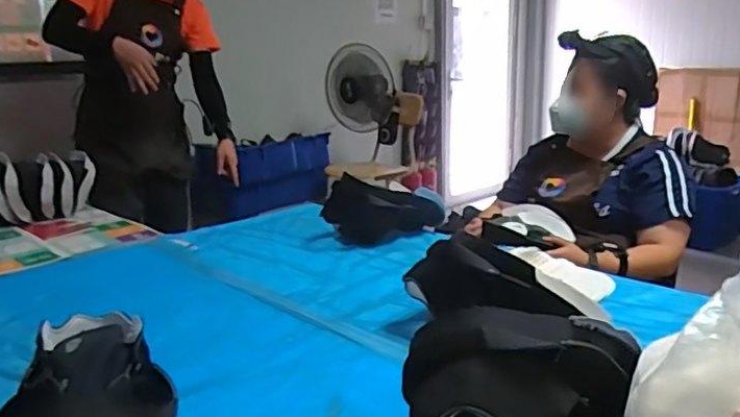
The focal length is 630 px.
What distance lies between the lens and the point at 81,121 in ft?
7.195

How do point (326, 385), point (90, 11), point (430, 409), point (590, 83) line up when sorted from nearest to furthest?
point (430, 409), point (326, 385), point (590, 83), point (90, 11)

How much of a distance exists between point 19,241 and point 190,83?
0.936 metres

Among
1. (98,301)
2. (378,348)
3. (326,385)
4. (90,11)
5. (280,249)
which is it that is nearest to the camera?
(326,385)

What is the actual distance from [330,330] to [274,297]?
0.183m

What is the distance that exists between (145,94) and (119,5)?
0.318 meters

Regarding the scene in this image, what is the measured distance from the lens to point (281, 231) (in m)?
1.460

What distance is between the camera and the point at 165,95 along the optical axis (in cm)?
221.0

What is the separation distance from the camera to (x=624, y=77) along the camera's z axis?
1.571 meters

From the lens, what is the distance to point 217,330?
0.937 metres

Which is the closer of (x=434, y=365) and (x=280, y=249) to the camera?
(x=434, y=365)

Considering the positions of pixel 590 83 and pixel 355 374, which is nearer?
pixel 355 374

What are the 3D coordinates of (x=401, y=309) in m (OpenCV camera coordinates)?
(0.050, 0.160, 1.001)

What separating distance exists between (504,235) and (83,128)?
1521mm

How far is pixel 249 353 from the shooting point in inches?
33.80

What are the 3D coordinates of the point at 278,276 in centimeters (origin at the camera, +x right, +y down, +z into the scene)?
(-17.0, 12.8, 118.4)

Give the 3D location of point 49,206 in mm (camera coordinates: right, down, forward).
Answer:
(-827, -4, 1649)

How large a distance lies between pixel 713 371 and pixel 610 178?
1.141 m

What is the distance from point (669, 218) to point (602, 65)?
407mm

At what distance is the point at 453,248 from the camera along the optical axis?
0.895 metres

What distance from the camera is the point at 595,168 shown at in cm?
160.3

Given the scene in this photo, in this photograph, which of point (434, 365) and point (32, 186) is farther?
point (32, 186)

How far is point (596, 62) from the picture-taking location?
1557mm
